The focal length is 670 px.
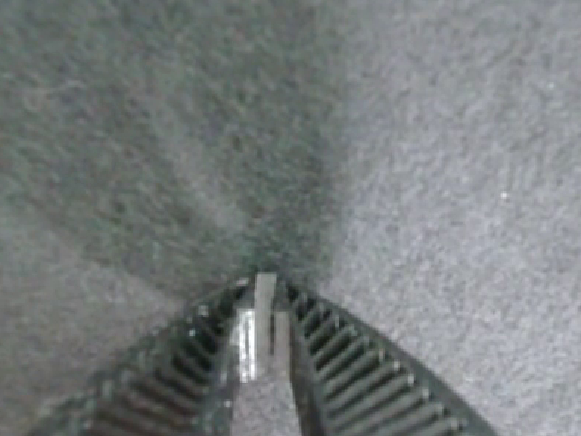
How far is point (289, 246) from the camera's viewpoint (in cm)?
14.7

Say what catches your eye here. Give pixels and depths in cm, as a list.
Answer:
- bare black table cloth [537,136]: 13.5 cm

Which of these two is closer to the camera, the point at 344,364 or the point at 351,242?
the point at 344,364

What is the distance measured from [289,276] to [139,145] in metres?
0.043

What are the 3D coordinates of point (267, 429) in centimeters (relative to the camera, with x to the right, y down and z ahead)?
(-0.5, 4.9, 16.0)

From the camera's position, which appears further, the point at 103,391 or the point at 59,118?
the point at 59,118

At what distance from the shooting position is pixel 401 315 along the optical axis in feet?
0.503

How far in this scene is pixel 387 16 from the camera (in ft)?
0.403

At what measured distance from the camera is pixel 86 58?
0.122 metres

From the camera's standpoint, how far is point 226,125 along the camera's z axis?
0.437 ft

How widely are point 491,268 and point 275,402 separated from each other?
58mm

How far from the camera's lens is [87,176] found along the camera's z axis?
137mm

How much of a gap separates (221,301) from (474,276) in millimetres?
60

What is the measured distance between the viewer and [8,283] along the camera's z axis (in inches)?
5.69

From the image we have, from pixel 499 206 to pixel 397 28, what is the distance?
46 millimetres

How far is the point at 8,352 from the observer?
15.4cm

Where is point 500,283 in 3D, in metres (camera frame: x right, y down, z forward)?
(0.048, 0.015, 0.152)
